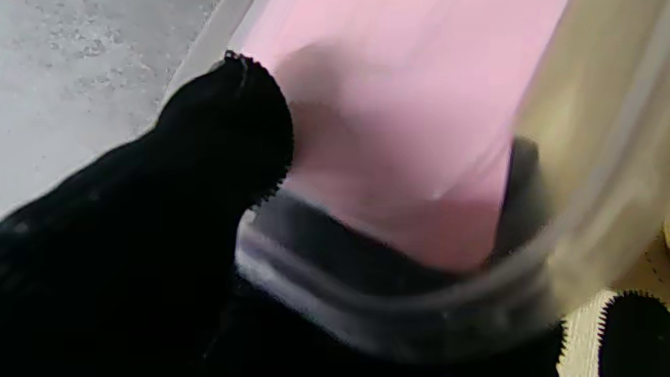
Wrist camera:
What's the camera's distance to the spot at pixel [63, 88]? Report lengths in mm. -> 351
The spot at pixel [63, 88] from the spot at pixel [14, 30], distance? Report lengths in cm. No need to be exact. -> 5
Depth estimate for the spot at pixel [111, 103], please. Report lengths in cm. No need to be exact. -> 36
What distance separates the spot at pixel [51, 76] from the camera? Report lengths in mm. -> 348
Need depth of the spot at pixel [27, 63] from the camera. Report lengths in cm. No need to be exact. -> 34
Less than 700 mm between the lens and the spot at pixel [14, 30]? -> Yes
